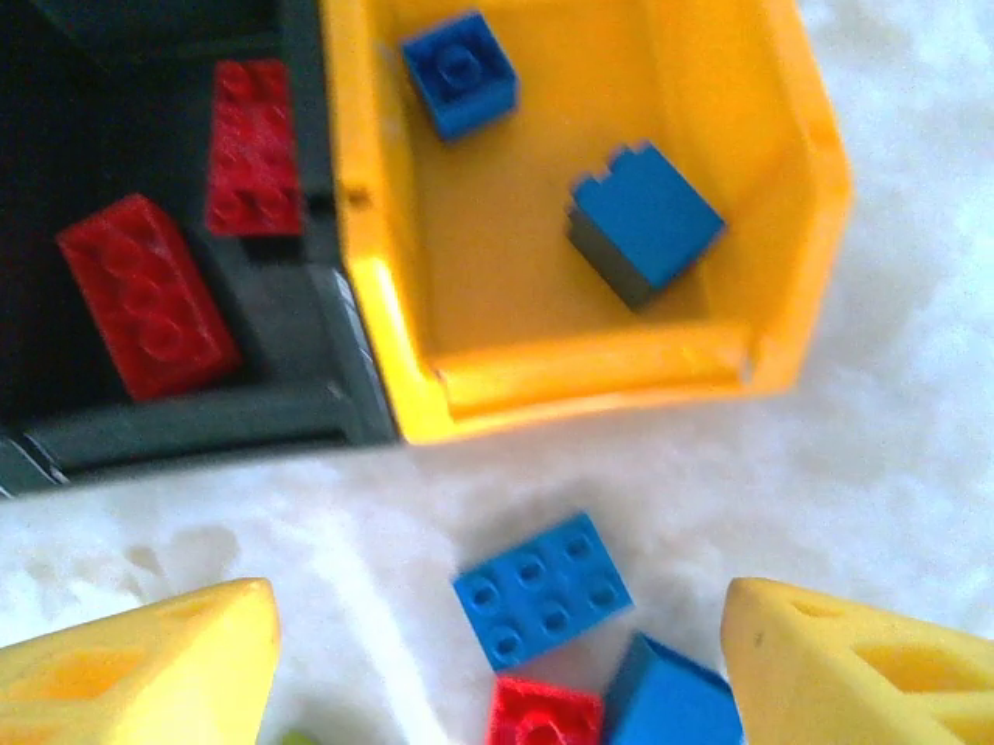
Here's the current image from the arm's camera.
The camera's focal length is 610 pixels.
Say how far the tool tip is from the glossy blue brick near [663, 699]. 10.7cm
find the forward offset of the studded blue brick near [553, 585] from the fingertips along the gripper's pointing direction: 7.2cm
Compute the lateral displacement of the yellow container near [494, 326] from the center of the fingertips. 0.1cm to the left
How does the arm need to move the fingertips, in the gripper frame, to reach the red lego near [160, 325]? 11.1cm to the left, then 0.2cm up, then 11.9cm forward
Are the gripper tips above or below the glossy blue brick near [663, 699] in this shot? above
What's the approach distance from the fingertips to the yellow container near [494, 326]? 13.6cm
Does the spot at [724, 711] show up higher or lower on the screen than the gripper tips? lower
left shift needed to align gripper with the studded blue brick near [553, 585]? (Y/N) N
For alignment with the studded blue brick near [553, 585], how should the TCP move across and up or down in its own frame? 1.7cm to the right, then 6.6cm down
